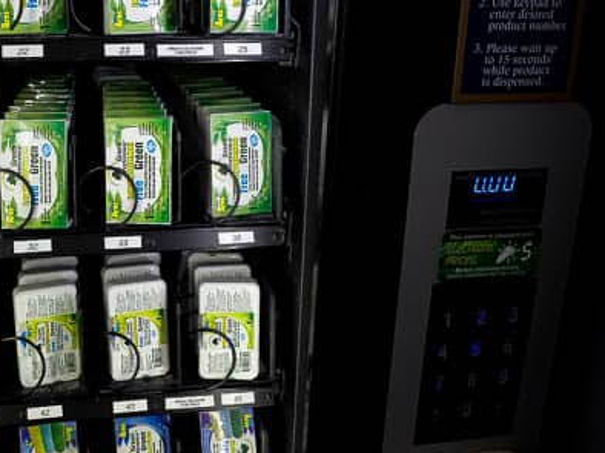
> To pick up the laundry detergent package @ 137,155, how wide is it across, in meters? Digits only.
0.072
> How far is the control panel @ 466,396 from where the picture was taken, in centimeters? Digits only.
87.2
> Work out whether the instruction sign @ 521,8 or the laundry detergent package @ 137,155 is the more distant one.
laundry detergent package
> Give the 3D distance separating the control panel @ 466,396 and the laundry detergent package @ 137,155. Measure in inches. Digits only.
16.0
